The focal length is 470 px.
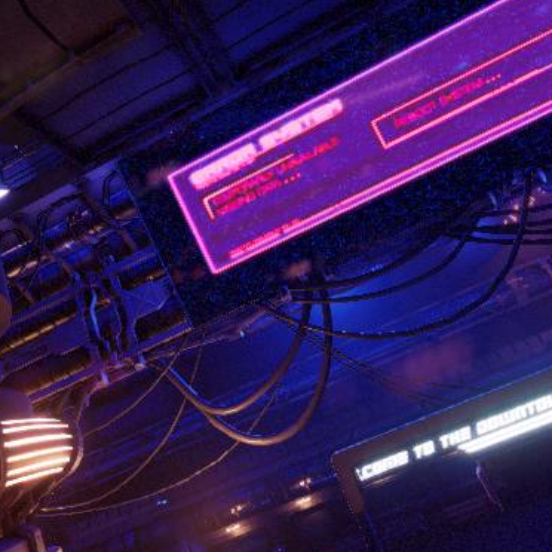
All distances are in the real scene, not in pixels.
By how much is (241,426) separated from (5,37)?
3159 centimetres

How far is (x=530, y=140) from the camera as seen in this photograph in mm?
10082

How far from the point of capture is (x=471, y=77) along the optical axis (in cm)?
1003

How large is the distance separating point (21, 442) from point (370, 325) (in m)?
47.1

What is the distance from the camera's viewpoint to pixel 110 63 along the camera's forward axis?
9.09 m

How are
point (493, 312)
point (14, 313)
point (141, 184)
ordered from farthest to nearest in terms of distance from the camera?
1. point (493, 312)
2. point (14, 313)
3. point (141, 184)

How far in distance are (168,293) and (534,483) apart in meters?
8.11

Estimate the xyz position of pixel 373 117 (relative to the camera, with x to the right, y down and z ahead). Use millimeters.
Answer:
(2109, -3502, 10292)

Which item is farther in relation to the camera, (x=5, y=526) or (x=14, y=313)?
(x=14, y=313)

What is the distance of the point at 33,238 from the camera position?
1198 centimetres

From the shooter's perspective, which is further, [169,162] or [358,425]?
[358,425]

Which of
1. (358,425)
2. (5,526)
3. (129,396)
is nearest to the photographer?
(5,526)

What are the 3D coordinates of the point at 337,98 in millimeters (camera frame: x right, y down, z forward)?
(1349, -3966, 10310)

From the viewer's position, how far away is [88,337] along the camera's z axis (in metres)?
11.9

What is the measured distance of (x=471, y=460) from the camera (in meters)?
30.8

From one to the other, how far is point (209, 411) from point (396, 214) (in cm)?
632

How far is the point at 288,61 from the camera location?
415 inches

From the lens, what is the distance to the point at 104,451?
33.6 meters

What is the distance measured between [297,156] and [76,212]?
6254 mm

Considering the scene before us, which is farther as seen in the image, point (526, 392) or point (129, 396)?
point (129, 396)

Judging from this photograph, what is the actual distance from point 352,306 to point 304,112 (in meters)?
45.9

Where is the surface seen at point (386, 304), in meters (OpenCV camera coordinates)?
(11.77, 2.82, 53.02)

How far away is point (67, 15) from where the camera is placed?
14.8ft
